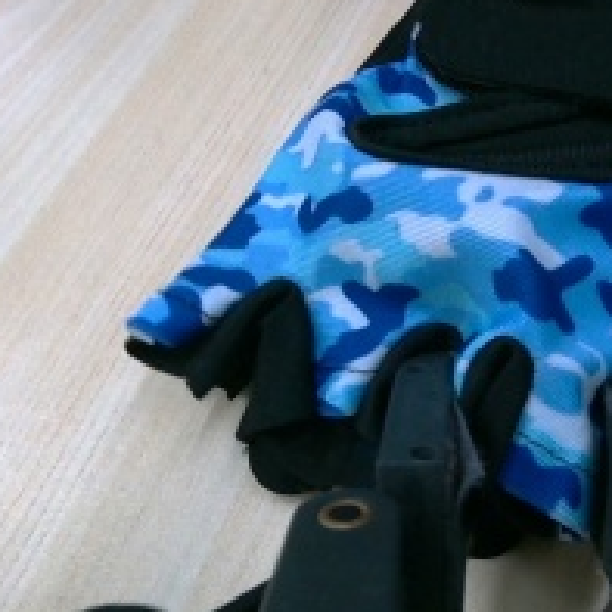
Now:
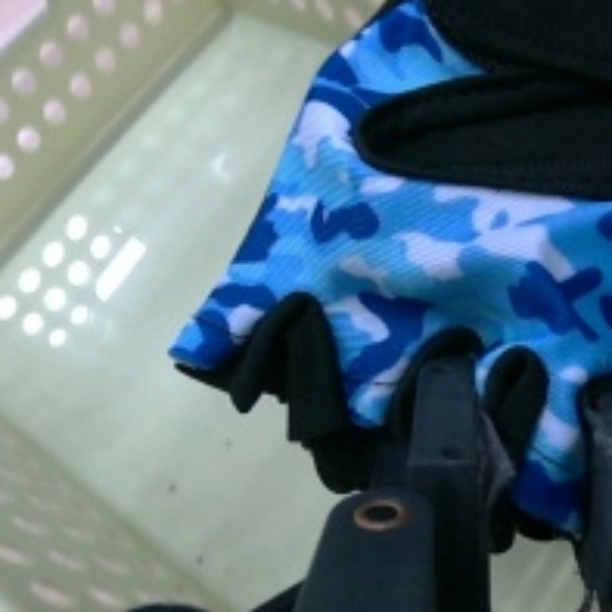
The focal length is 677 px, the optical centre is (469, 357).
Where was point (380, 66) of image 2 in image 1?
moved
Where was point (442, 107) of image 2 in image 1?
moved
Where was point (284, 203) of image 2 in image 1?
moved
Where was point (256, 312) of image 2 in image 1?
moved
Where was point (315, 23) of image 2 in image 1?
out of view
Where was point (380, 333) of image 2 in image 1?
moved
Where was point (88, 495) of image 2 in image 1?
out of view
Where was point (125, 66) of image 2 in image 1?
out of view
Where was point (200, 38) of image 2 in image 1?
out of view
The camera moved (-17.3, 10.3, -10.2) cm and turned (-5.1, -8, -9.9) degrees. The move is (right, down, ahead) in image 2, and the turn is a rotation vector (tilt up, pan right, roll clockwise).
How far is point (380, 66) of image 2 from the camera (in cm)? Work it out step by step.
Match in image 1: it moved, so can't triangulate
Depth ≈ 9.9 cm
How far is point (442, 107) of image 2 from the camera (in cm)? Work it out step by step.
Match in image 1: it moved, so can't triangulate
Depth ≈ 9.3 cm
